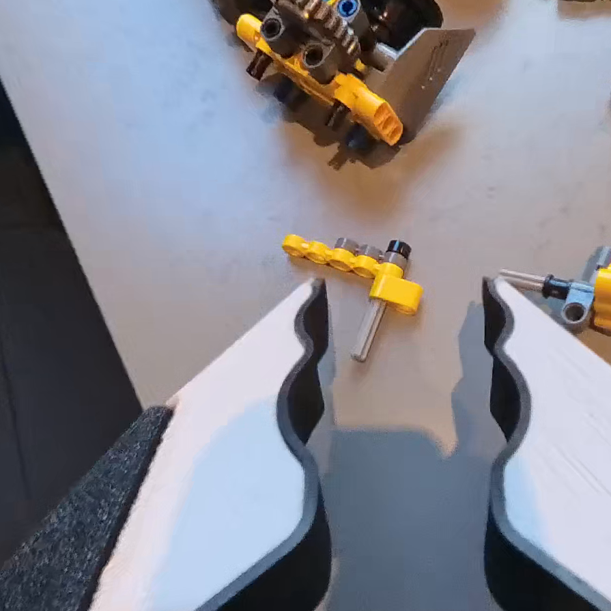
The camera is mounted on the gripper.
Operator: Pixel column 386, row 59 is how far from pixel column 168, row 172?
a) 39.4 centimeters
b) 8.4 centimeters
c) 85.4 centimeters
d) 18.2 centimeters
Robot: b)
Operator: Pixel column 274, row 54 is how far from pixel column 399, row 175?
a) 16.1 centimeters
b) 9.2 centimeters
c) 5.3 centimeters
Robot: c)
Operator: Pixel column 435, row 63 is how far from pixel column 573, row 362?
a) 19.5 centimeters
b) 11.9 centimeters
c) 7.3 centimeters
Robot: b)
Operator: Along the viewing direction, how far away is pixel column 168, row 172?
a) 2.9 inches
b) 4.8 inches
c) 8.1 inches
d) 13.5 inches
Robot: c)
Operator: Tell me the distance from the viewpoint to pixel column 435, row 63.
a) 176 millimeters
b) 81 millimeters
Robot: a)
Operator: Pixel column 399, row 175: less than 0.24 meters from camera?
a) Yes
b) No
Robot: a)
